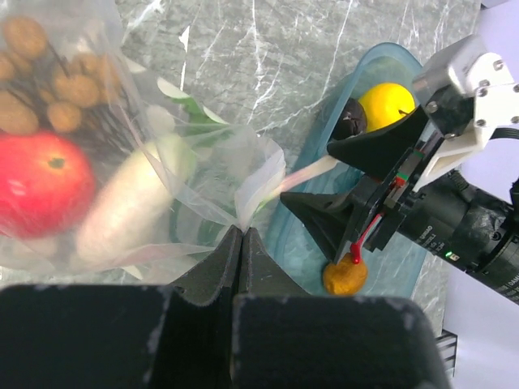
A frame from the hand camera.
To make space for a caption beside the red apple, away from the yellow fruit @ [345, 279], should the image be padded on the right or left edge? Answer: Left.
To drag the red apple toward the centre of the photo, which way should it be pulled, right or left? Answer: Right.
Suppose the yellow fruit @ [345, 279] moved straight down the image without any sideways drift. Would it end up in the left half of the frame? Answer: No.
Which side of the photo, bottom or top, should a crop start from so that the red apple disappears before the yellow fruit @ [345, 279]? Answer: Top.
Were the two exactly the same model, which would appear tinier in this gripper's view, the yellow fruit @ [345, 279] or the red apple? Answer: The yellow fruit.
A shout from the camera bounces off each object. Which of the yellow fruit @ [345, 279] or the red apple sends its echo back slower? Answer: The yellow fruit.
